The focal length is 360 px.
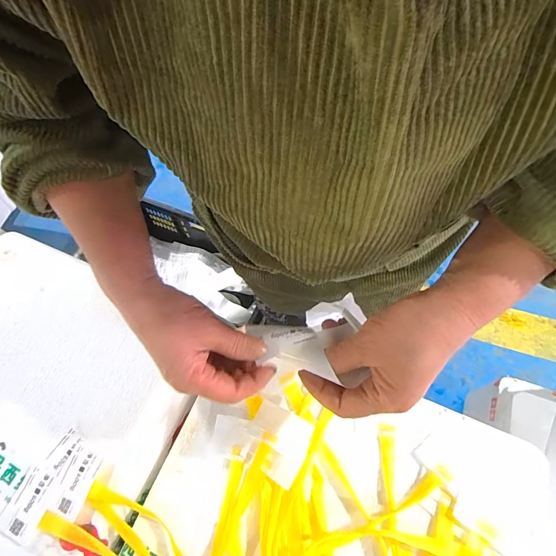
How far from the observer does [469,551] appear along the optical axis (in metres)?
0.33

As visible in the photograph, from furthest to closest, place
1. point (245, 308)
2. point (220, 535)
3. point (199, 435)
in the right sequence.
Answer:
point (245, 308)
point (199, 435)
point (220, 535)

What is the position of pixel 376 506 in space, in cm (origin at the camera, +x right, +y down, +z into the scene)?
(9.4, 22.1, 35.3)

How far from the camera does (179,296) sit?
0.29 meters

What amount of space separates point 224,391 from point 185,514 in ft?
0.53

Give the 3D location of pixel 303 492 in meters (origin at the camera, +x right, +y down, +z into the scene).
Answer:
(0.025, 0.208, 0.351)

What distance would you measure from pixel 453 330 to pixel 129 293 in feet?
0.79

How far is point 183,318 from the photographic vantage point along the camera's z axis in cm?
27.9

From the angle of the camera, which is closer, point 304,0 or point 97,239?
point 304,0

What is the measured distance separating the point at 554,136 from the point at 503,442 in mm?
321

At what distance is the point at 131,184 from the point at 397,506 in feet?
1.30

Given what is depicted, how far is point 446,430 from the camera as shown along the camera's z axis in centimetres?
38.5

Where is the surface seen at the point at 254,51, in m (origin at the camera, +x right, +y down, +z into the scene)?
(-0.010, -0.095, 0.149)

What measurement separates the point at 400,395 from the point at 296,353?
8.8cm

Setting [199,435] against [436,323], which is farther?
[199,435]

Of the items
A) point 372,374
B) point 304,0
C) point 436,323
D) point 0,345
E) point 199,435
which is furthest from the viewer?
point 0,345

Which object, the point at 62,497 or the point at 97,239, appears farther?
the point at 62,497

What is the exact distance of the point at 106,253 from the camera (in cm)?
28.2

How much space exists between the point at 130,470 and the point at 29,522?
0.10 meters

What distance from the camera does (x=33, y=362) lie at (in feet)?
1.37

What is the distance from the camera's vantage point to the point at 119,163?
29.2 centimetres

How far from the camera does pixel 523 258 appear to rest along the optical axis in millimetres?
244

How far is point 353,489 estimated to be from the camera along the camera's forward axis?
1.183ft
